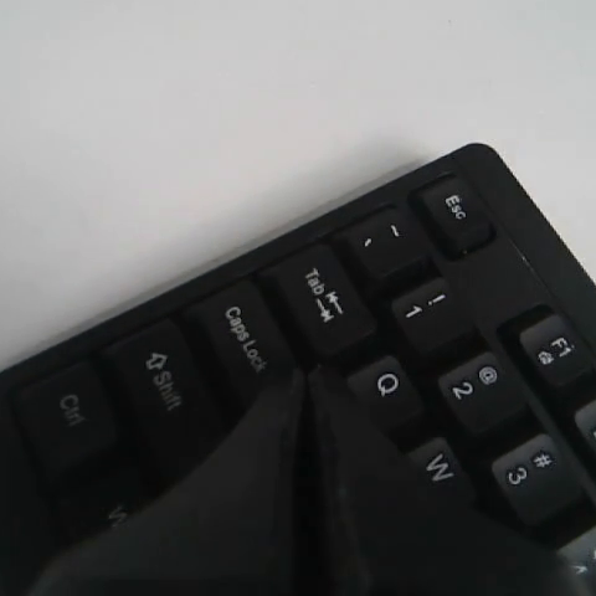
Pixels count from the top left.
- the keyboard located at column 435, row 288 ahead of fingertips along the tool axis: 2.5 cm
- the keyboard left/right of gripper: Right
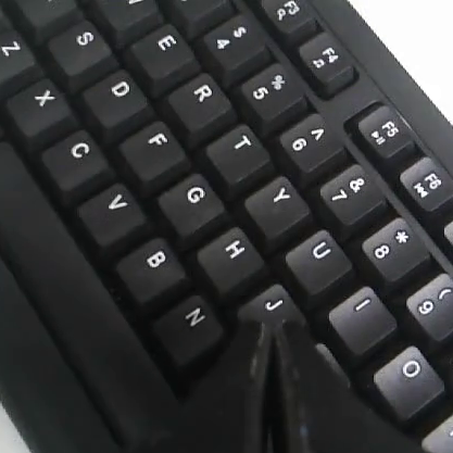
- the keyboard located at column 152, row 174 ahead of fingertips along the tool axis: 4.5 cm
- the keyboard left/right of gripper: Left
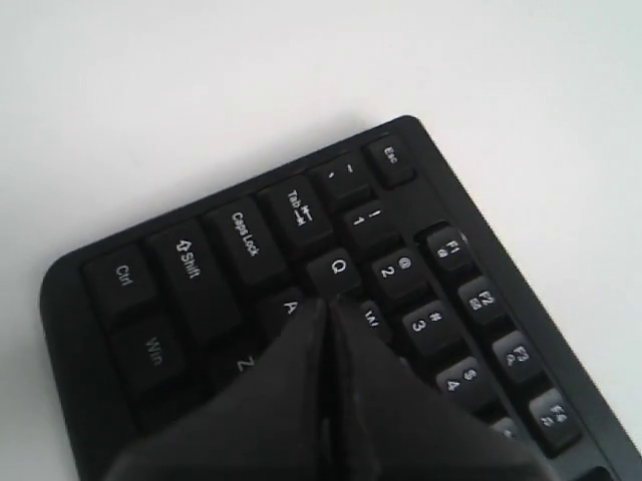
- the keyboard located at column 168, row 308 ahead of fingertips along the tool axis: 2.9 cm
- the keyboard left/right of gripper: Left
